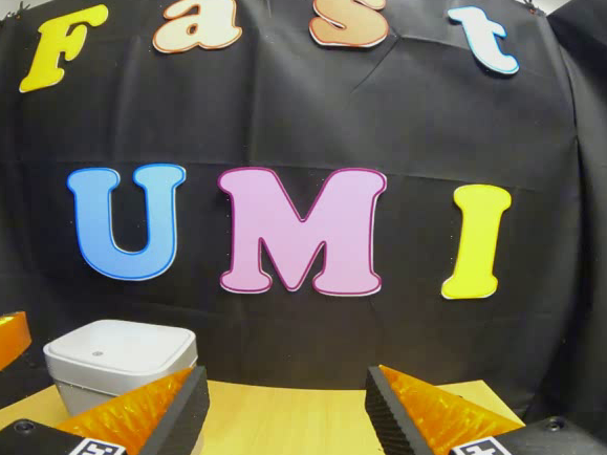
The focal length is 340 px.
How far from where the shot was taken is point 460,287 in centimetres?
71.6

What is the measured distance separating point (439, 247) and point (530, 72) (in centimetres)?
66.2

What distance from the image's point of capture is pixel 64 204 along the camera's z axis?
694mm

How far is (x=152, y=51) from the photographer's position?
686 millimetres

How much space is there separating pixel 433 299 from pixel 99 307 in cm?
85.0

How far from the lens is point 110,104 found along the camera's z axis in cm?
67.9

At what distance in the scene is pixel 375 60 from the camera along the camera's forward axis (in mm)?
694

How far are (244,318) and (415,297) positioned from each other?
398mm

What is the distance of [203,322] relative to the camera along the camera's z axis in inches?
29.43

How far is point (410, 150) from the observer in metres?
0.69

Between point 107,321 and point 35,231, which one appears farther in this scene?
point 35,231

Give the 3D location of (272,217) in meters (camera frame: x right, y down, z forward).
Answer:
(-0.066, -0.024, 0.698)

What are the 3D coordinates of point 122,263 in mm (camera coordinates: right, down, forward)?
(-433, 99, 714)

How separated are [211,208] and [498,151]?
0.69m

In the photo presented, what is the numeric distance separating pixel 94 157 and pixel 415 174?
0.75 meters

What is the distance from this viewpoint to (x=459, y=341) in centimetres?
73.8

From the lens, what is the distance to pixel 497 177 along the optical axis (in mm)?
696

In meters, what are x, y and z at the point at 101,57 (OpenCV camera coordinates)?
(-0.531, -0.522, 0.662)

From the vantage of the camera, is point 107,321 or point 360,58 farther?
point 360,58

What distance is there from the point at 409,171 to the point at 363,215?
0.15 metres

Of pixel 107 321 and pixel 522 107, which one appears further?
pixel 522 107
